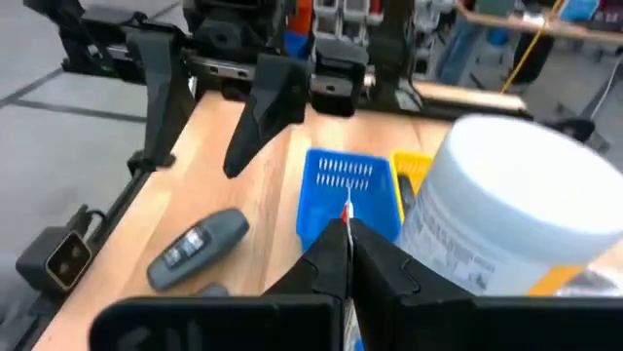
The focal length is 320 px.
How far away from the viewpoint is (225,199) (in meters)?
0.415

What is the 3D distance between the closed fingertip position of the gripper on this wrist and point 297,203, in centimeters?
32.0

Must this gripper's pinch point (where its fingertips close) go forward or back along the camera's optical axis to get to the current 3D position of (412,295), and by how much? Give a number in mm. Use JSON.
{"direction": "back", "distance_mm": 52}

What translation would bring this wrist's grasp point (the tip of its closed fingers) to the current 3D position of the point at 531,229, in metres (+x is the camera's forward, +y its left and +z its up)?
(0.046, -0.098, -0.007)

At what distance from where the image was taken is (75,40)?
0.573 metres

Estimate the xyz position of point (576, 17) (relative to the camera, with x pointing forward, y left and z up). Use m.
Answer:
(2.006, -1.685, 1.025)

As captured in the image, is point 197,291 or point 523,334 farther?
point 197,291

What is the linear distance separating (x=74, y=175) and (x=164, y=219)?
4.889 ft

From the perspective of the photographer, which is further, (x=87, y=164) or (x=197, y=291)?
(x=87, y=164)

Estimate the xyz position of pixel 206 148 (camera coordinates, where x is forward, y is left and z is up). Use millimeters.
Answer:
(490, 165, 45)

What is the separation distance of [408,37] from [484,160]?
0.453 metres

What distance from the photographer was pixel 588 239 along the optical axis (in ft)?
0.494

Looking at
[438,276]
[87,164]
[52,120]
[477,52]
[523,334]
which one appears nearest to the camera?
[523,334]

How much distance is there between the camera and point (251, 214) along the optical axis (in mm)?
402

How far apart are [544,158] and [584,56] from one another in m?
5.590

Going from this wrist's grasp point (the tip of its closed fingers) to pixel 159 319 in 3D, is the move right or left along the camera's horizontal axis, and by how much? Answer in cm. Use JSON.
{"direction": "left", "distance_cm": 2.8}

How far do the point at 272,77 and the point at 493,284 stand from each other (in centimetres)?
17.5

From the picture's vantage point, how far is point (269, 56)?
18.1 cm

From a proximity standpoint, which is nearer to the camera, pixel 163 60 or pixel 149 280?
pixel 163 60

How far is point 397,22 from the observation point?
0.535 metres

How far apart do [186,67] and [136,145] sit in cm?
176.0

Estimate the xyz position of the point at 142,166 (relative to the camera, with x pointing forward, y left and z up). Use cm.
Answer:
(44.0, 23.9, 1.6)

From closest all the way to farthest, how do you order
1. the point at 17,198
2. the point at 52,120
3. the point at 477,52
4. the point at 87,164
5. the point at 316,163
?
the point at 316,163
the point at 17,198
the point at 87,164
the point at 52,120
the point at 477,52

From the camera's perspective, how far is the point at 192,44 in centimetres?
20.2

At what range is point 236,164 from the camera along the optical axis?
0.568ft

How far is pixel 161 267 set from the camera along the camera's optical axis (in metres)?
0.305

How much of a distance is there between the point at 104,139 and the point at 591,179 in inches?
80.32
